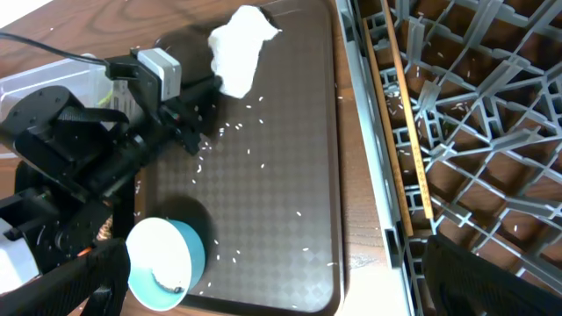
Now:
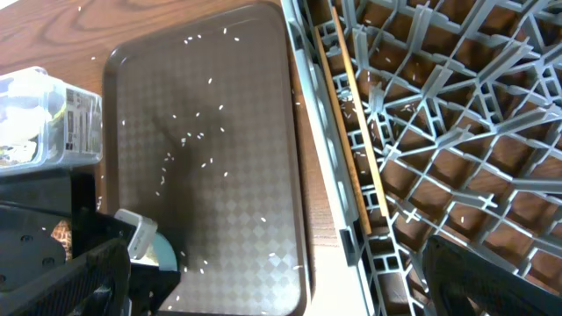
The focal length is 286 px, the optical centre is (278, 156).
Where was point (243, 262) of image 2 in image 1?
[276, 254]
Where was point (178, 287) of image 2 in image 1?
[209, 274]
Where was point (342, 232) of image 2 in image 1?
[386, 232]
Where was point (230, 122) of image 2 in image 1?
[270, 114]
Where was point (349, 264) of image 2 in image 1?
[394, 266]
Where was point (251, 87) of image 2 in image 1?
[293, 79]
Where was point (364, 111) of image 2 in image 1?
[412, 107]
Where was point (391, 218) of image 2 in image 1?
[435, 221]
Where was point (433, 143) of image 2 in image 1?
[487, 145]
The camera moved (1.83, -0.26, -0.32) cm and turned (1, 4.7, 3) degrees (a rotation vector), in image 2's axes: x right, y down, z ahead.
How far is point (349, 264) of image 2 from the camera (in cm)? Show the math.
In image 1: (394, 266)
Lens distortion: small
Without the rotation = (394, 266) rotated by (-1, -4.7, -3) degrees = (374, 263)
Parallax in x = 374 - 349 = 25 px
Pixels from centre = 374 - 278 = 96 px
Depth = (focal length * move right - pixels from centre * move ahead) / parallax = (286 * 1.83 - 96 * (-0.32)) / 25 = (523.38 - (-30.72)) / 25 = 554.1 / 25 = 22.2 cm
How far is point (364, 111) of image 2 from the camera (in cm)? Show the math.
In image 1: (412, 107)
Lens distortion: small
Without the rotation = (412, 107) rotated by (-1, -4.7, -3) degrees = (382, 108)
Parallax in x = 382 - 364 = 18 px
Pixels from centre = 382 - 278 = 104 px
Depth = (focal length * move right - pixels from centre * move ahead) / parallax = (286 * 1.83 - 104 * (-0.32)) / 18 = (523.38 - (-33.28)) / 18 = 556.66 / 18 = 30.9 cm
